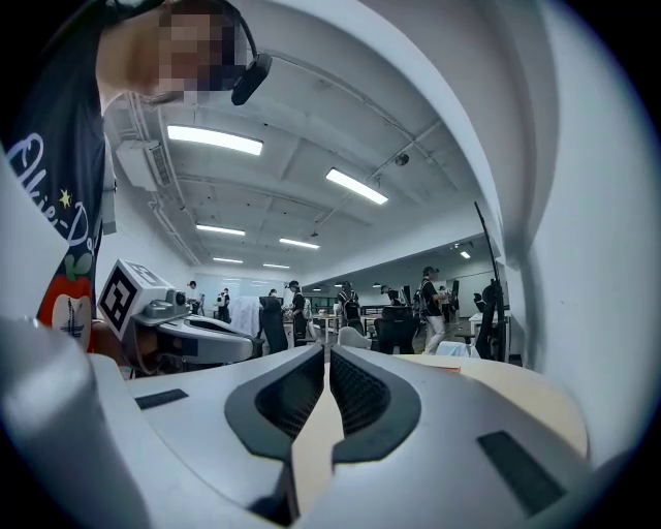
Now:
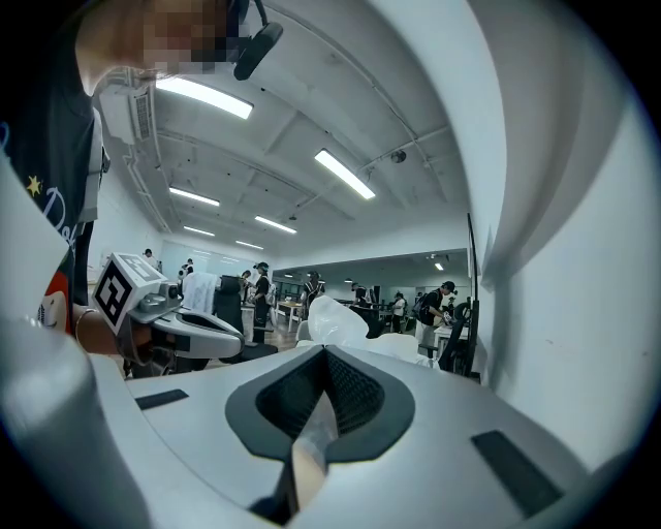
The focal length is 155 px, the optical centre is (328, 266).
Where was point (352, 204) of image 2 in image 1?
[368, 211]
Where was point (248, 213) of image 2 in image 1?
[271, 237]
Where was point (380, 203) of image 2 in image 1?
[394, 205]
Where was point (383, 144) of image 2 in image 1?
[385, 151]
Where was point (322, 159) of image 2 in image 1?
[333, 177]
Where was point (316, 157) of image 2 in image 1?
[327, 176]
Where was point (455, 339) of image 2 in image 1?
[489, 324]
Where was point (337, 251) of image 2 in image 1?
[361, 258]
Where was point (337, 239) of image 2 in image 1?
[359, 247]
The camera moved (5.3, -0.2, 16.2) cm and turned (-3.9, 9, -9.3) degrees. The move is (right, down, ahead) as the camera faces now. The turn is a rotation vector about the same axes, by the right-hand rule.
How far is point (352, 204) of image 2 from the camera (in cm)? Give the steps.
In image 1: (368, 211)
Lens distortion: small
Without the rotation = (368, 211) rotated by (3.9, -9, 9.3) degrees = (353, 206)
Shift in y = 206 - 204 = 2 px, too small to triangulate
Depth by eye ~ 376.6 cm
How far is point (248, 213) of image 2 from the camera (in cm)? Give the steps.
In image 1: (271, 237)
Lens distortion: too large to triangulate
Depth by eye ~ 494.4 cm
